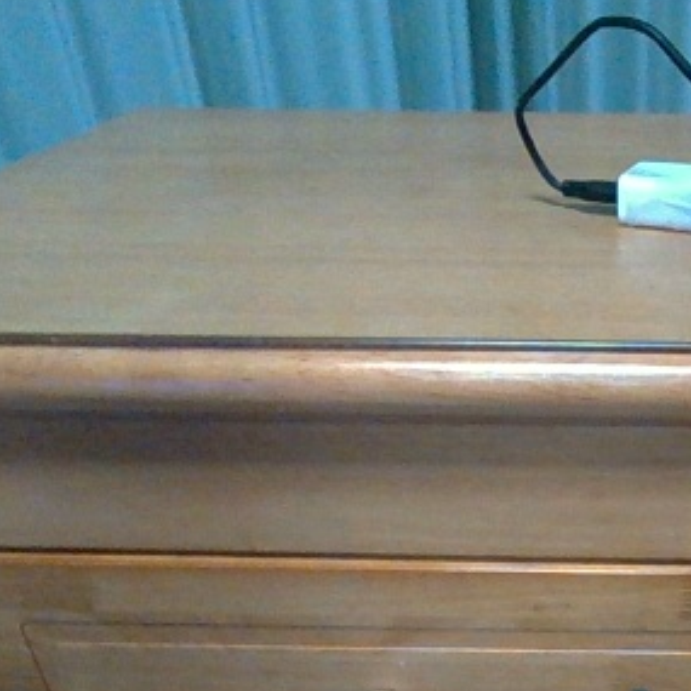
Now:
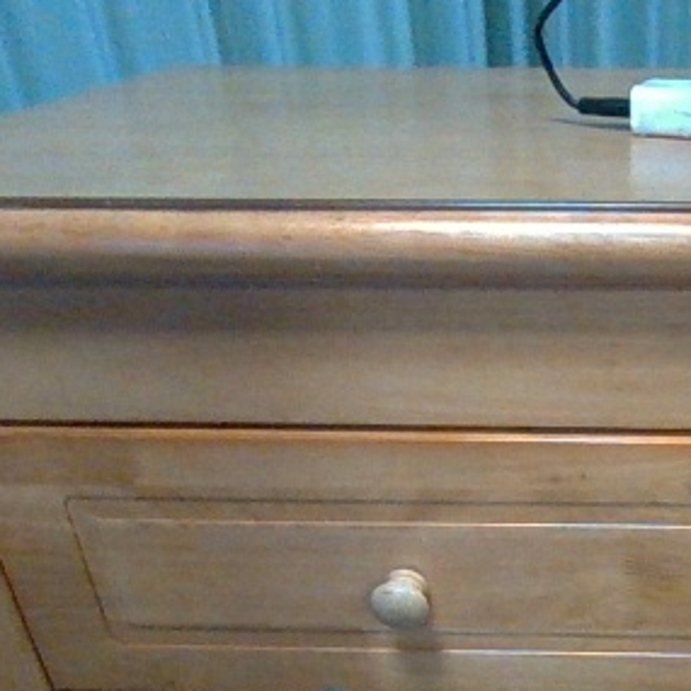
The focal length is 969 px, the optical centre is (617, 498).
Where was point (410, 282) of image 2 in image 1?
[382, 419]
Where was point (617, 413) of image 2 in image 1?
[603, 544]
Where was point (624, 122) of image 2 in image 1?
[610, 208]
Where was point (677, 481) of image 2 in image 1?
[667, 610]
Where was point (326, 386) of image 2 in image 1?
[295, 517]
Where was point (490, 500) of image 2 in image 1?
[471, 627]
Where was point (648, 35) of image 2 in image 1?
[639, 43]
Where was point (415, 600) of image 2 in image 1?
out of view
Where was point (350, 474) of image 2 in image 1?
[322, 601]
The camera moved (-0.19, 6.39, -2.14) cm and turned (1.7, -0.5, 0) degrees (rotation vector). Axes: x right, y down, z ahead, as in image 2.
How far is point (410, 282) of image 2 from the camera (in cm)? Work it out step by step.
Same point in image 1: (382, 419)
Lens distortion: small
Without the rotation = (382, 419) rotated by (-1.7, 0.5, 0) degrees = (391, 448)
Disparity in y = 448 - 282 = 166 px
Pixels from centre = 448 - 498 = -50 px
Depth = (focal length * move down - pixels from centre * move ahead) / disparity = (969 * 6.39 - (-50) * (-2.14)) / 166 = (6191.91 - 107) / 166 = 6084.91 / 166 = 36.7 cm
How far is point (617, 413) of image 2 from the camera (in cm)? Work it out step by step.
Same point in image 1: (603, 544)
Lens distortion: small
Without the rotation = (603, 544) rotated by (-1.7, 0.5, 0) degrees = (611, 573)
Disparity in y = 573 - 413 = 160 px
Pixels from centre = 573 - 498 = 75 px
Depth = (focal length * move down - pixels from centre * move ahead) / disparity = (969 * 6.39 - 75 * (-2.14)) / 160 = (6191.91 - (-160.5)) / 160 = 6352.41 / 160 = 39.7 cm
